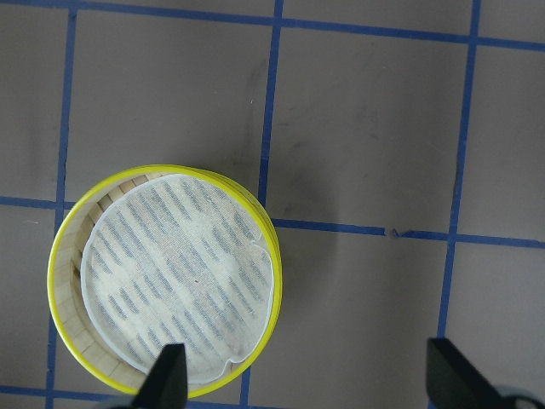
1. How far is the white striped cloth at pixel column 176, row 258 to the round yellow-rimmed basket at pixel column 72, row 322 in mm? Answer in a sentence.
The 3D distance between the white striped cloth at pixel column 176, row 258 and the round yellow-rimmed basket at pixel column 72, row 322 comes to 117 millimeters.
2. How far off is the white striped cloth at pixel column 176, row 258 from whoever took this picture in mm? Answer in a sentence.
Measured from the camera, the white striped cloth at pixel column 176, row 258 is 400 millimeters away.
